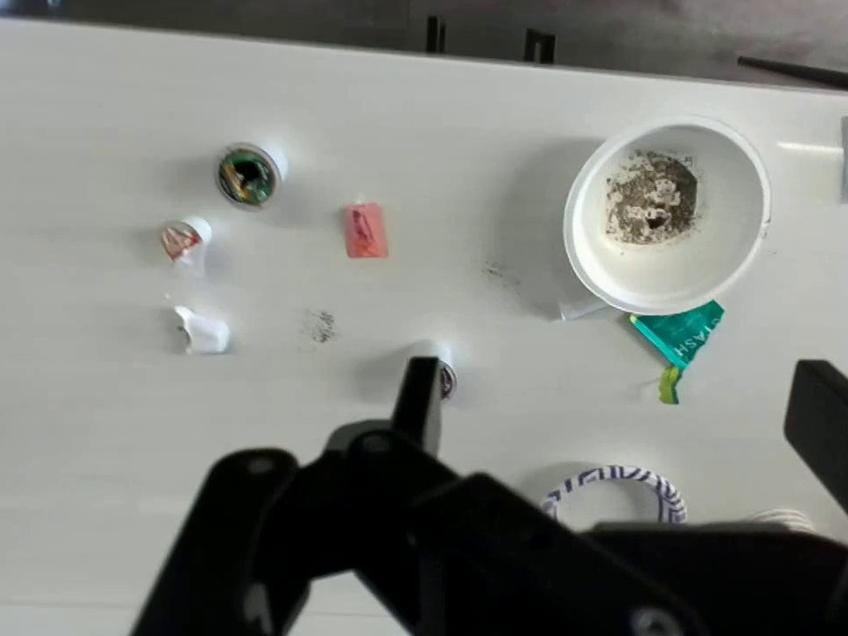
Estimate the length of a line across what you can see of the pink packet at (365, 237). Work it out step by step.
Real span ≈ 4.6 cm
Opposite edges: (363, 203), (367, 257)
Apparent span = sqrt((367 - 363)^2 + (257 - 203)^2) = 54 px
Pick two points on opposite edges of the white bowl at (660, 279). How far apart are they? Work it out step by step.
Real span ≈ 15.3 cm
Opposite edges: (564, 244), (768, 190)
Apparent span = sqrt((768 - 564)^2 + (244 - 190)^2) = 211 px
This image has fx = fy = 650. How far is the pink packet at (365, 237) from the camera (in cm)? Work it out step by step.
Distance from the camera = focal length * real span / apparent span = 650 * 4.6 / 54 = 55.4 cm
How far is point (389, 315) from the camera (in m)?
0.57
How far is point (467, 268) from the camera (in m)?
0.55
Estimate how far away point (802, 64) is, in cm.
125.0
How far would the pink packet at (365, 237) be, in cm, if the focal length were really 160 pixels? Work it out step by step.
Distance from the camera = focal length * real span / apparent span = 160 * 4.6 / 54 = 13.6 cm
